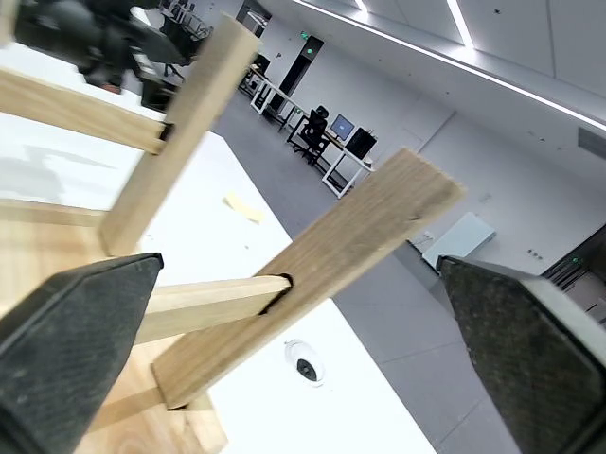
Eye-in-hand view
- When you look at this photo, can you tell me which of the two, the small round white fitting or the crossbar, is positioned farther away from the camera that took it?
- the small round white fitting
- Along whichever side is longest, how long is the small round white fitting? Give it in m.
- 0.059 m
